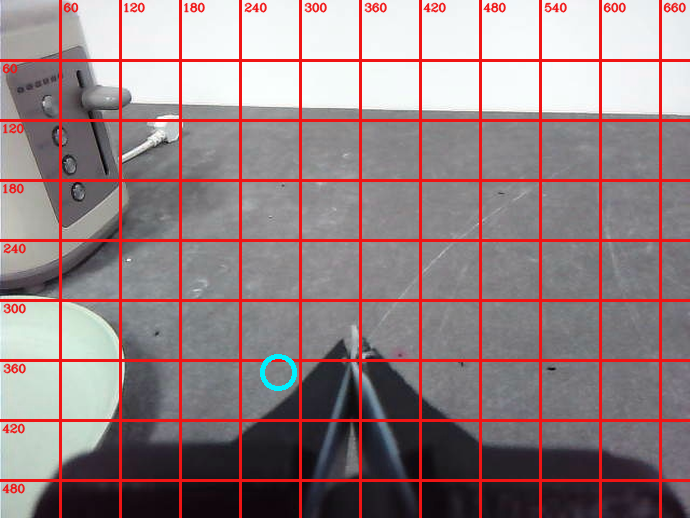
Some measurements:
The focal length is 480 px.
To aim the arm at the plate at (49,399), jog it 16 centimeters to the left and 9 centimeters down.
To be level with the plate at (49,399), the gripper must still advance 10 centimeters.
